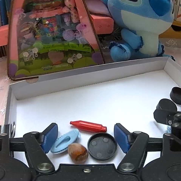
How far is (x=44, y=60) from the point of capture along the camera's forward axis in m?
0.238

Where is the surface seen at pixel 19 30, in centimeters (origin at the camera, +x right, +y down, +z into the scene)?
(-11.3, -9.6, 19.2)

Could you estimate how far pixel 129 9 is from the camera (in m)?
0.205

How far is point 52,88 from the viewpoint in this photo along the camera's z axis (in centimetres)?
21.5

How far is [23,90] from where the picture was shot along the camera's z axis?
197mm

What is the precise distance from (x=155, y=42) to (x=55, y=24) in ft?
0.626

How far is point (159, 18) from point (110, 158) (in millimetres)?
235

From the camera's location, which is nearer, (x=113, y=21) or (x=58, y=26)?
(x=58, y=26)

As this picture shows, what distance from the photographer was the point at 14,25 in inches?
7.03

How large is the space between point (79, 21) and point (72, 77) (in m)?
0.092

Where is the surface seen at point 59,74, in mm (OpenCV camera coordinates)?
(-49, -26, 216)

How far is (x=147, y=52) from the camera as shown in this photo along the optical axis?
0.252 metres

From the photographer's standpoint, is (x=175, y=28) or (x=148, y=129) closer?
(x=148, y=129)

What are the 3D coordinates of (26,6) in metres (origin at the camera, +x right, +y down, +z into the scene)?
(-0.095, -0.127, 0.169)

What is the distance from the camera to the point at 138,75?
10.03 inches

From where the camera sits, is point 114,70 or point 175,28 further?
point 175,28

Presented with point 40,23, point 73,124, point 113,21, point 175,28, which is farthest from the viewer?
point 175,28

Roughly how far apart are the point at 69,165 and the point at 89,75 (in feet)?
0.578

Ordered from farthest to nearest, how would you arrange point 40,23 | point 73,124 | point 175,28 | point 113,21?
point 175,28 → point 113,21 → point 40,23 → point 73,124

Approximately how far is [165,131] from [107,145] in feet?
0.298

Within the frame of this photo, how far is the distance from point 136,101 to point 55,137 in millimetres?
132

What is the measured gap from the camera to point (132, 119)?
187 millimetres

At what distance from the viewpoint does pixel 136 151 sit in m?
0.074
